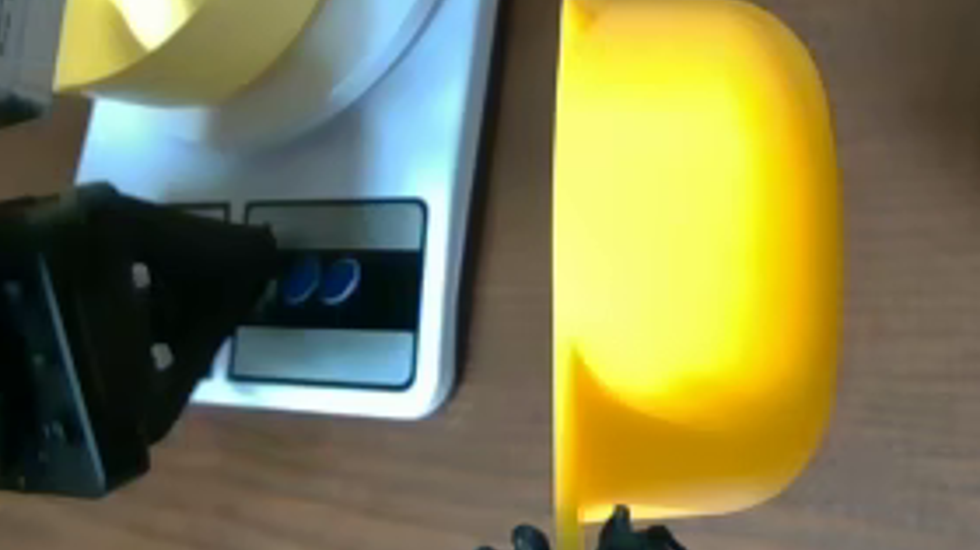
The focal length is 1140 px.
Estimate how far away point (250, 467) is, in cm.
35.4
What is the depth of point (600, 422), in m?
0.096
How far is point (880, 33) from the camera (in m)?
0.307
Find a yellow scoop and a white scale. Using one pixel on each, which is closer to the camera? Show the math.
Yellow scoop: at (701, 201), depth ≈ 9.9 cm
White scale: at (327, 155), depth ≈ 34.7 cm
Comparison: 9.9 < 34.7
Answer: yellow scoop
